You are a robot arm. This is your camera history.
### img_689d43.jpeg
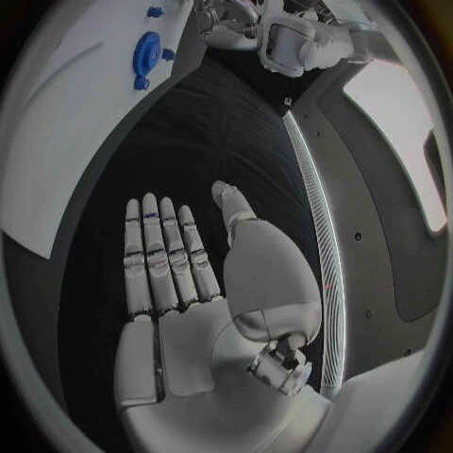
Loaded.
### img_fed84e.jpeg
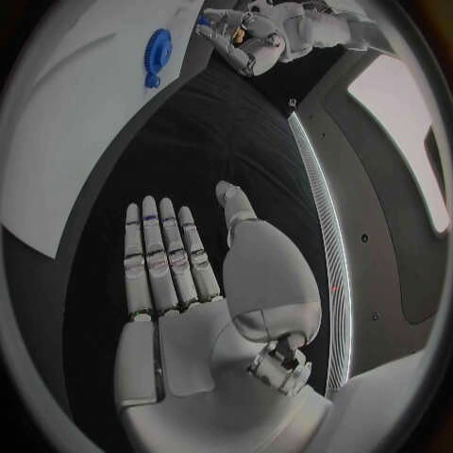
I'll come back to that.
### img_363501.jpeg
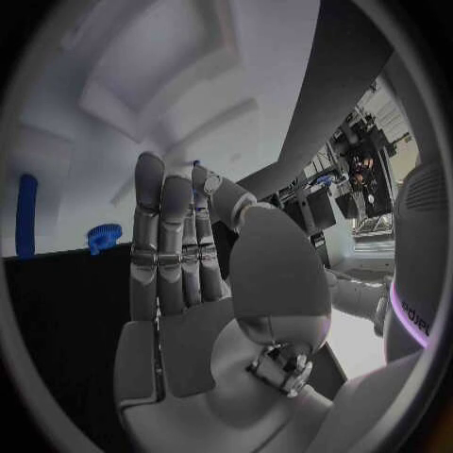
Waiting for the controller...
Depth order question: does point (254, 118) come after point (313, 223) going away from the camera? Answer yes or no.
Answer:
no
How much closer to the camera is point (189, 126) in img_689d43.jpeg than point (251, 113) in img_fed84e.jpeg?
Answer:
56.6 centimeters
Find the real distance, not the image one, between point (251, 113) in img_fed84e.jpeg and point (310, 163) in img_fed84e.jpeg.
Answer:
~121.9 centimeters
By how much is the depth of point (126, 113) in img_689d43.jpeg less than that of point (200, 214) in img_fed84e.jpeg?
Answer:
54.6 centimeters
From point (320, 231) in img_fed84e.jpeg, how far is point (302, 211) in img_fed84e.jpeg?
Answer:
~43.0 centimeters
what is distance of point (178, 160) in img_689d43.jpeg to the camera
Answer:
~75.0 centimeters
